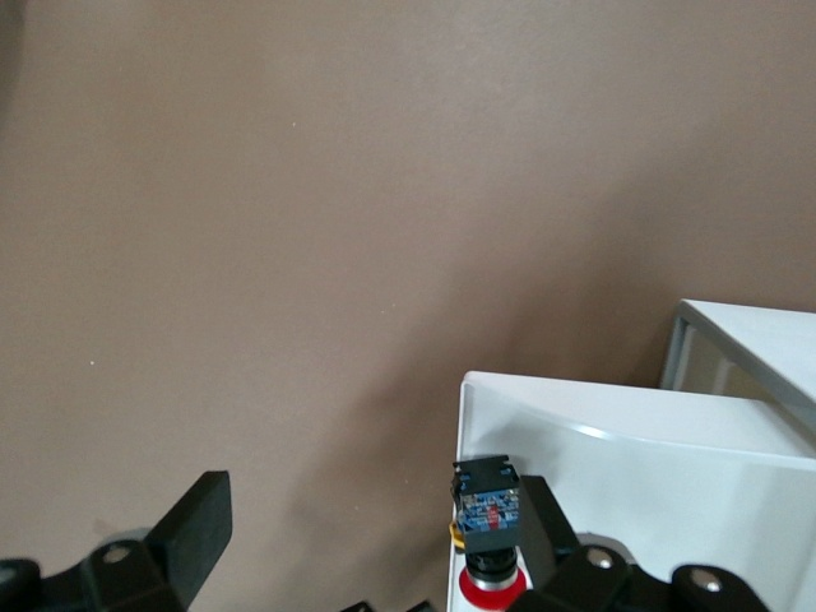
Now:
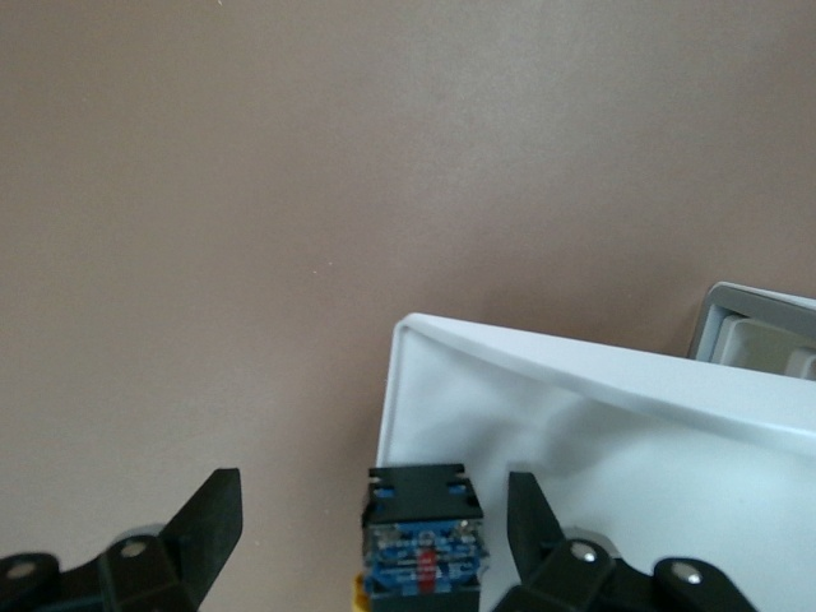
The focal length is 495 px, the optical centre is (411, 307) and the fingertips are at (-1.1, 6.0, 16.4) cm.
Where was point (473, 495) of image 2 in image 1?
[515, 474]
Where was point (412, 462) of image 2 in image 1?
[477, 456]
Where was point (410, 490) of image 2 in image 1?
[479, 475]
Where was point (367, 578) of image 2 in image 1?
[461, 523]
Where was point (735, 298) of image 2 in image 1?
[691, 314]
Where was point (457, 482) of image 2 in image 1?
[505, 467]
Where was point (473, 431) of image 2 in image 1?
[514, 435]
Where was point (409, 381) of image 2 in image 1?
[473, 410]
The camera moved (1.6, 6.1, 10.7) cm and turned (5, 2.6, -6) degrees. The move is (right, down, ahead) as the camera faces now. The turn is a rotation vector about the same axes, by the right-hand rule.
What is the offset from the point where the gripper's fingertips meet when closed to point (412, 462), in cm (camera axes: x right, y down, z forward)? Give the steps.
In image 1: (477, 456)
Lens distortion: small
Corrected for the turn = (477, 456) rotated by (-5, -2.6, 6) degrees = (437, 509)
Shift in y = 509 − 462 = 47 px
Pixels from centre = 509 − 307 = 202 px
Depth = (focal length × move down − pixels from centre × move ahead) ÷ shift = (495 × 6.1 − 202 × 10.7) ÷ 47 = (3019.5 − 2161.4) ÷ 47 = 858.1 ÷ 47 = 18.3 cm
Right of the camera = (x − centre x) × depth ÷ focal length = (412 − 411) × 18.3 ÷ 495 = 0.0 cm
Down from the camera = (y − centre y) × depth ÷ focal length = (462 − 307) × 18.3 ÷ 495 = 5.7 cm
Offset = (right, down, depth) − fingertips = (0.0, 5.7, 18.3) − (-1.1, 6.0, 16.4) = (1.1, -0.3, 1.9) cm
Would the fingertips close on that exact spot? no
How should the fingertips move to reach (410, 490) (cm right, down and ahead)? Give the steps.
In image 1: (479, 475)
Lens distortion: small
Corrected for the turn = (479, 475) rotated by (-5, -2.6, 6) degrees = (437, 529)
Shift in y = 529 − 490 = 39 px
Pixels from centre = 529 − 307 = 222 px
Depth = (focal length × move down − pixels from centre × move ahead) ÷ shift = (495 × 6.1 − 222 × 10.7) ÷ 39 = (3019.5 − 2375.4) ÷ 39 = 644.1 ÷ 39 = 16.5 cm
Right of the camera = (x − centre x) × depth ÷ focal length = (410 − 411) × 16.5 ÷ 495 = 0.0 cm
Down from the camera = (y − centre y) × depth ÷ focal length = (490 − 307) × 16.5 ÷ 495 = 6.1 cm
Offset = (right, down, depth) − fingertips = (0.0, 6.1, 16.5) − (-1.1, 6.0, 16.4) = (1.1, 0.1, 0.1) cm
Would the fingertips close on that exact spot? yes
